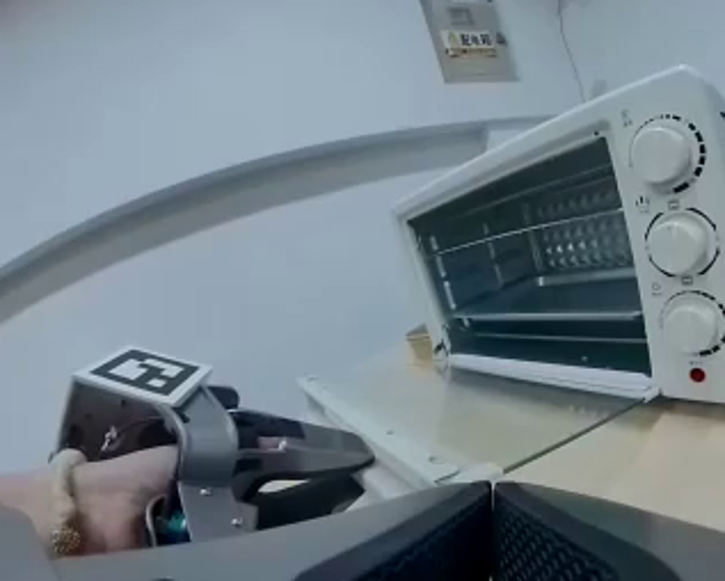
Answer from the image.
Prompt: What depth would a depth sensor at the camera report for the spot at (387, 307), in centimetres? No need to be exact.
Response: Approximately 144 centimetres

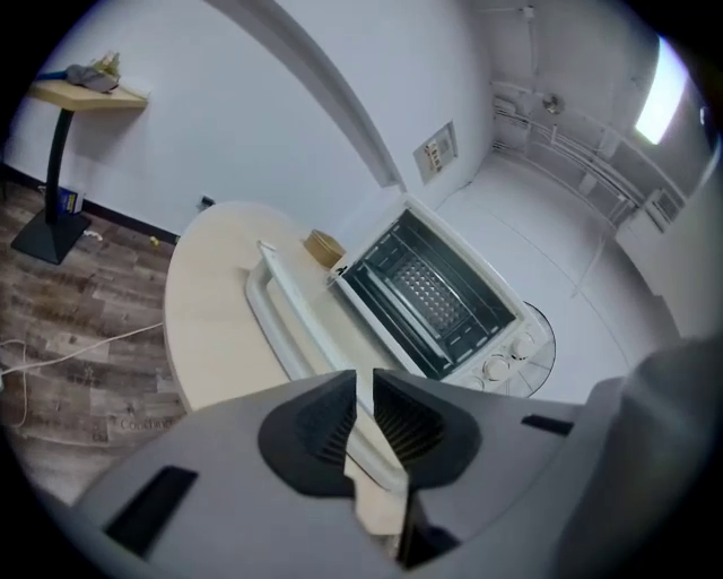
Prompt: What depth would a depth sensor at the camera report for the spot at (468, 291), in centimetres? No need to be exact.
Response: Approximately 29 centimetres

